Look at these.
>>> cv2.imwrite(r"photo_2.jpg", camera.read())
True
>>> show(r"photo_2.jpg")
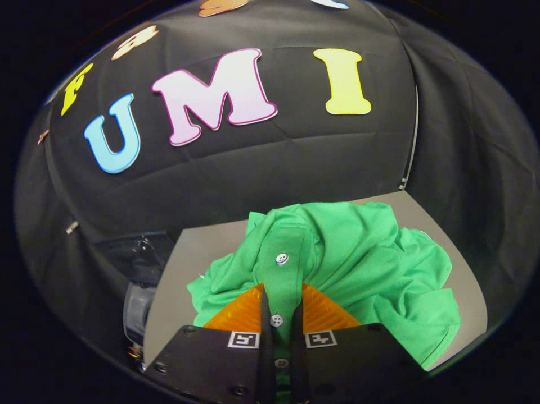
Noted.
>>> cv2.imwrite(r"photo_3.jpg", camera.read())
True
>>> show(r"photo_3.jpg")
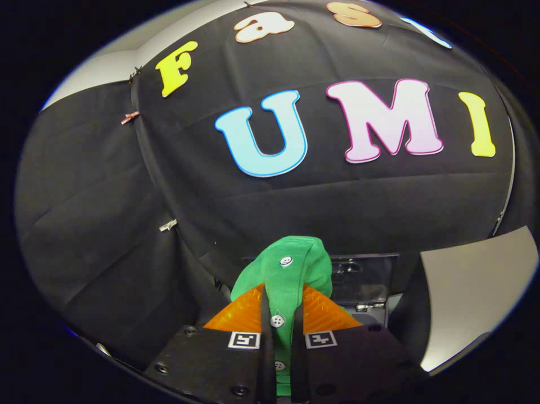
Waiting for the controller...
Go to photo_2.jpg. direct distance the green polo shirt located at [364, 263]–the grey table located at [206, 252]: 20cm.
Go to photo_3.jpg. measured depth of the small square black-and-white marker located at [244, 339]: 6cm.
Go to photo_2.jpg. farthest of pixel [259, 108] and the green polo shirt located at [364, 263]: Pixel [259, 108].
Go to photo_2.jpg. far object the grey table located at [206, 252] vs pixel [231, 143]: Pixel [231, 143].
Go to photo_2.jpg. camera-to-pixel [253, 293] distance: 12cm.
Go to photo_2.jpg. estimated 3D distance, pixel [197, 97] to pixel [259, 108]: 20cm.
